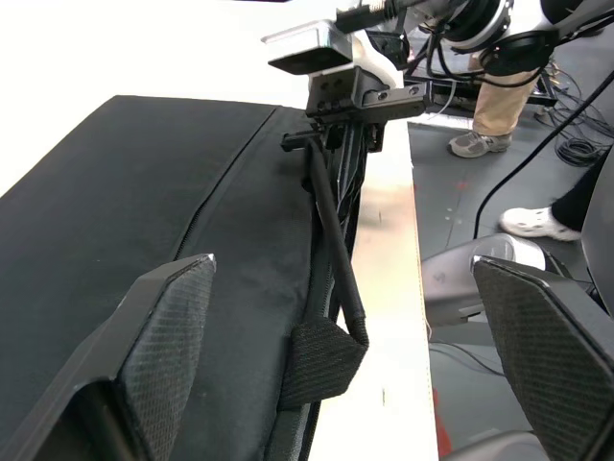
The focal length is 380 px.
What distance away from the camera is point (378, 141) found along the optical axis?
29.4 centimetres

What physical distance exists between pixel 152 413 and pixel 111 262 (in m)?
0.208

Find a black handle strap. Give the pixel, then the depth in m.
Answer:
(331, 221), 0.240 m

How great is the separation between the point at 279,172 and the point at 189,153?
0.083m

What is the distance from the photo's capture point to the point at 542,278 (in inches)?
3.05

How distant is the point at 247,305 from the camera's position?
0.720 feet

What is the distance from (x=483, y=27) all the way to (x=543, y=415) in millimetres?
326

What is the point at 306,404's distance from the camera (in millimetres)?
197

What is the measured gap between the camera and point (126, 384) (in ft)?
0.190

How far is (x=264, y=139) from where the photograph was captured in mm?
330

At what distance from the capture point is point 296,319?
220mm

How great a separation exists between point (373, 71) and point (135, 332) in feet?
0.806

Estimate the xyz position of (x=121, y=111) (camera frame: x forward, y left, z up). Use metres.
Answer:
(0.386, 0.192, 0.122)

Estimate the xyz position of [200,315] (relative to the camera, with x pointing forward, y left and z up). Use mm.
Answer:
(93, 26, -21)

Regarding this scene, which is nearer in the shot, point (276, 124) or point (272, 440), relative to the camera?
point (272, 440)

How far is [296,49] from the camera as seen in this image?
0.206 m

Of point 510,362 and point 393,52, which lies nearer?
point 510,362
